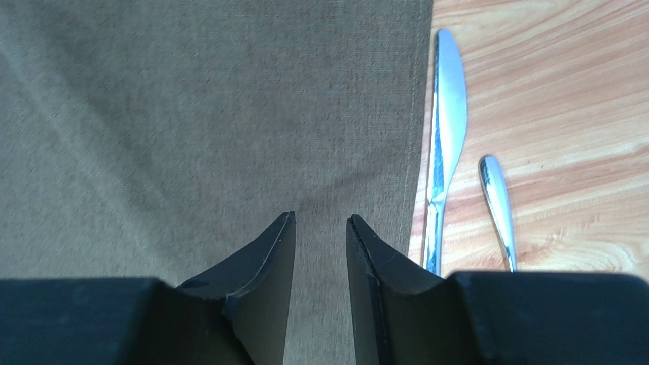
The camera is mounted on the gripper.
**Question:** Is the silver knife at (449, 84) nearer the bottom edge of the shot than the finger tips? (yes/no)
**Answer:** No.

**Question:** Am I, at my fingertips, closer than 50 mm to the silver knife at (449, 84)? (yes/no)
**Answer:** No.

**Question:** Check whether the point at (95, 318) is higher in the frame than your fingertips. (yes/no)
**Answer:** No.

